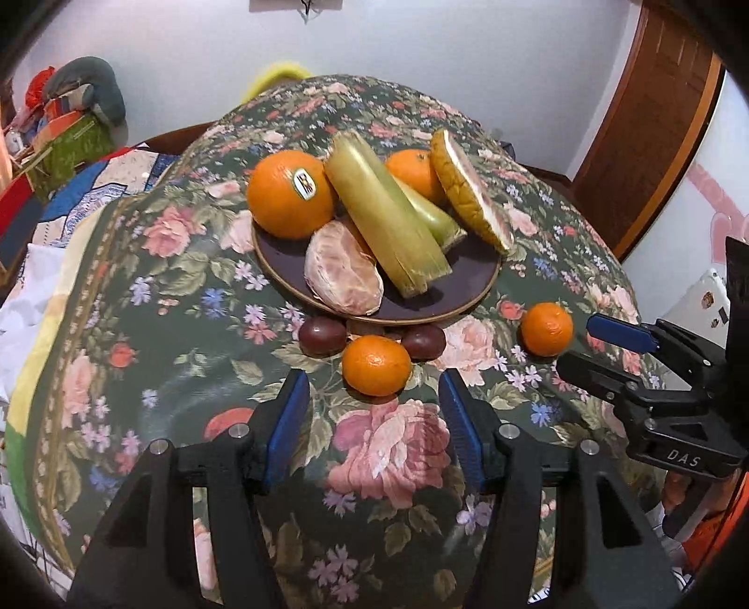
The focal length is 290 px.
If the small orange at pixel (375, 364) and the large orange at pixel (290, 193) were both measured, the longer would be the large orange.
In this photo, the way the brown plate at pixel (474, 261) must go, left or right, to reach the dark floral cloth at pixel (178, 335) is left.
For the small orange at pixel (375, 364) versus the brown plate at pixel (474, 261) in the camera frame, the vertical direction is down.
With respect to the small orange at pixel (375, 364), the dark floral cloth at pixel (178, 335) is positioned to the left in the frame.
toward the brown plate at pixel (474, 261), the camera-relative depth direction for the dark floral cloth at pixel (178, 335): farther
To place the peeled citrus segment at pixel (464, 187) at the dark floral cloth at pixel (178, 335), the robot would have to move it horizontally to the left in the image.
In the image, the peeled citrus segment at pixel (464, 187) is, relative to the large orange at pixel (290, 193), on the right.
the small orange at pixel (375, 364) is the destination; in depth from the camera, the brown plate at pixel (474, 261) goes closer
